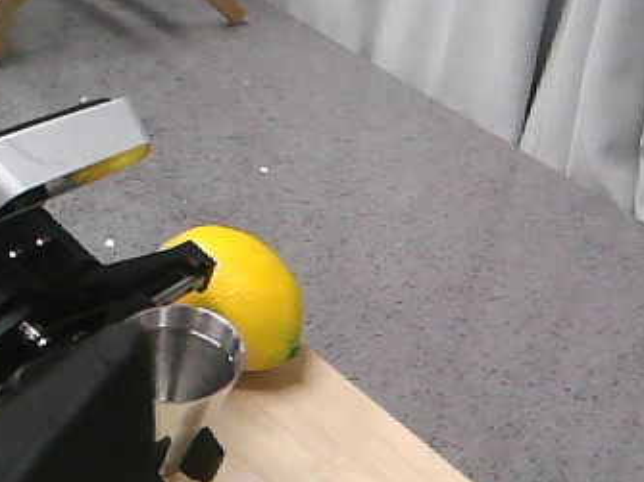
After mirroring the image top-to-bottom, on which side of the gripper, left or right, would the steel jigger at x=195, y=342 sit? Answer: left
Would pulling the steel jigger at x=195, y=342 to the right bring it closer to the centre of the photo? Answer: yes
